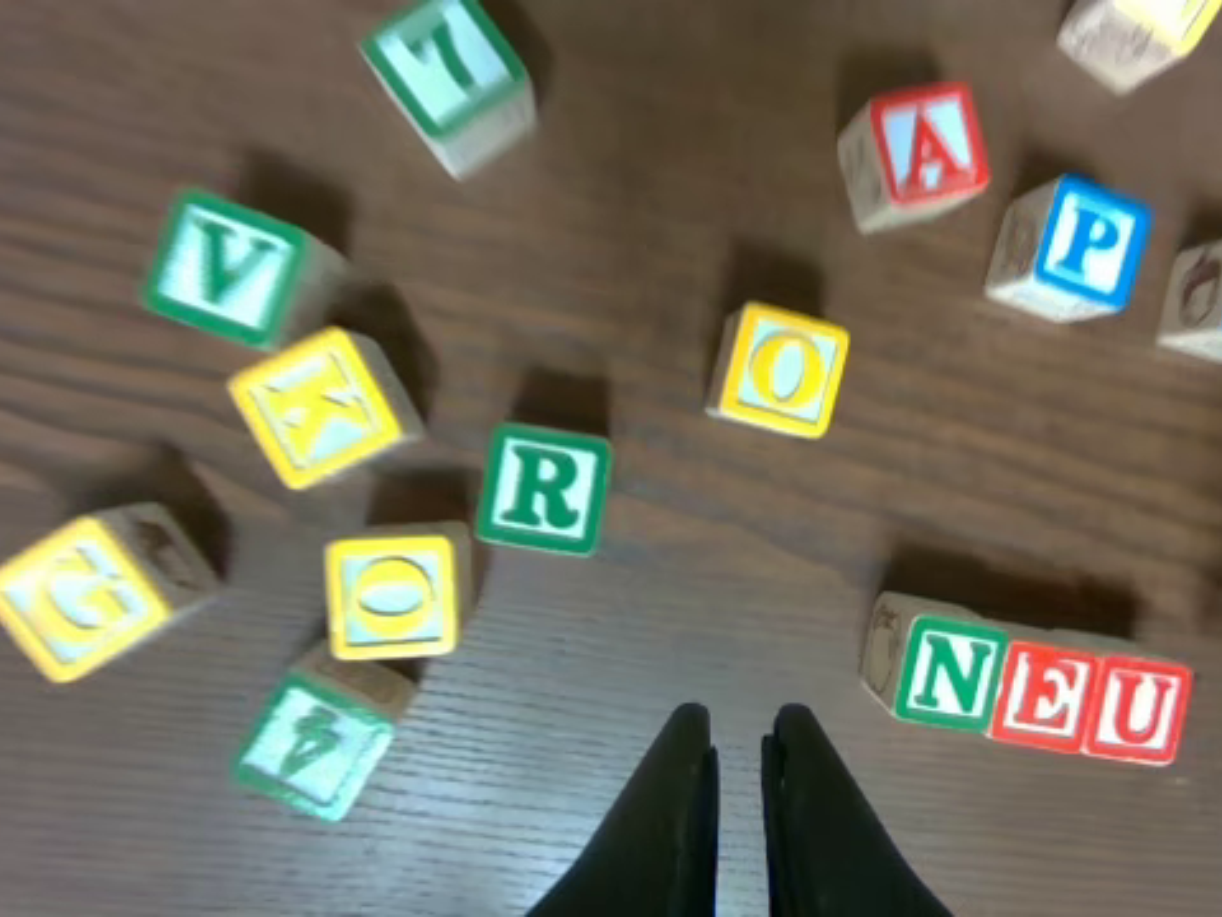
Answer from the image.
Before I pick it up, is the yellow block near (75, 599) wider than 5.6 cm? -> nope
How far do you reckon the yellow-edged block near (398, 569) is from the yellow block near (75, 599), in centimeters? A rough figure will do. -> approx. 7 cm
